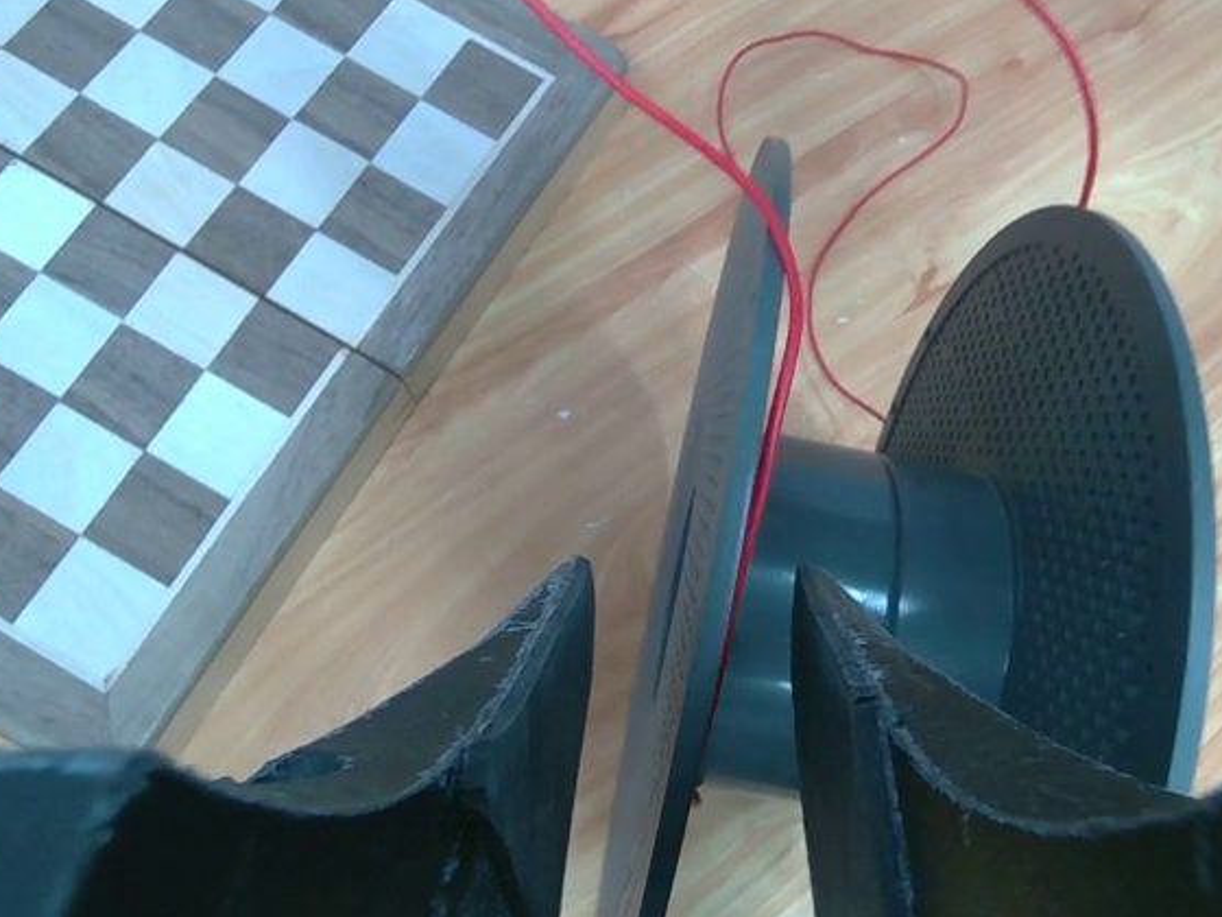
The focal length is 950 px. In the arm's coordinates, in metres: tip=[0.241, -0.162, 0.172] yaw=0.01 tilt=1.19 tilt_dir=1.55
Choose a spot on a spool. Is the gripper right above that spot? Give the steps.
Spool: at (1013, 531)
Going straight down, the gripper lands at: (691, 586)
Error right in the image ≈ 0.063 m
Error up in the image ≈ 0.015 m
Image right, in the arm's axes = (cos(yaw), sin(yaw)) = (cos(0.01), sin(0.01)) = (1.000, 0.010)
Image up, in the arm's axes = (-sin(yaw), cos(yaw)) = (-0.010, 1.000)
Move = error right × image right + error up × image up = 0.063 × (1.000, 0.010) + 0.015 × (-0.010, 1.000) = (0.063, 0.016) m
Target = tip + move = (0.241, -0.162) + (0.063, 0.016) = (0.304, -0.146) m
Length of the move = √(0.063² + 0.016²) = 0.065 m
Lined up (within 0.02 m)? 0.065 ≥ 0.02, so no
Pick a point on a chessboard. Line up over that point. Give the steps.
Chessboard: at (164, 173)
Going straight down, the gripper lands at: (691, 586)
Error right in the image ≈ -0.163 m
Error up in the image ≈ 0.153 m
Image right, in the arm's axes = (cos(yaw), sin(yaw)) = (cos(0.01), sin(0.01)) = (1.000, 0.010)
Image up, in the arm's axes = (-sin(yaw), cos(yaw)) = (-0.010, 1.000)
Move = error right × image right + error up × image up = -0.163 × (1.000, 0.010) + 0.153 × (-0.010, 1.000) = (-0.165, 0.151) m
Target = tip + move = (0.241, -0.162) + (-0.165, 0.151) = (0.076, -0.011) m
Length of the move = √((-0.165)² + 0.151²) = 0.224 m
Lined up before moving (within 0.02 m)? 0.224 ≥ 0.02, so no
